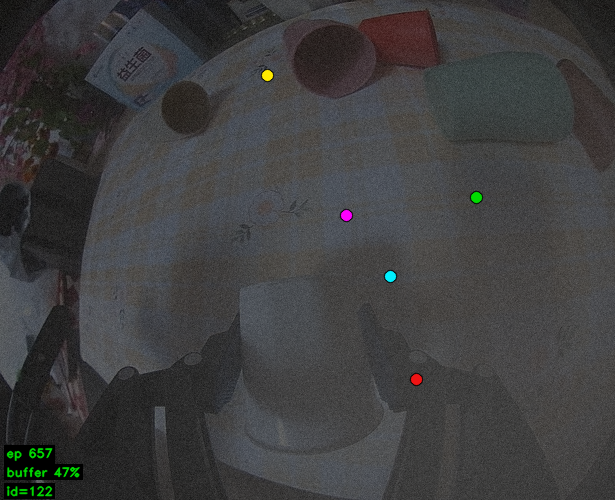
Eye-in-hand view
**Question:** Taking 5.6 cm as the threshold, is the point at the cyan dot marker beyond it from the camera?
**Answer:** yes

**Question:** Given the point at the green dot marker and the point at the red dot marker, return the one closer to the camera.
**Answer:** the point at the red dot marker

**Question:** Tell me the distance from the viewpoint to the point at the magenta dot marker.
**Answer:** 15.3 cm

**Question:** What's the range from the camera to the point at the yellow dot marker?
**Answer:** 22.4 cm

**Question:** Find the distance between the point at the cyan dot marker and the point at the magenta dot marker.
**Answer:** 4.9 cm

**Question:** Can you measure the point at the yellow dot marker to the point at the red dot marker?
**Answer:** 31.5 cm

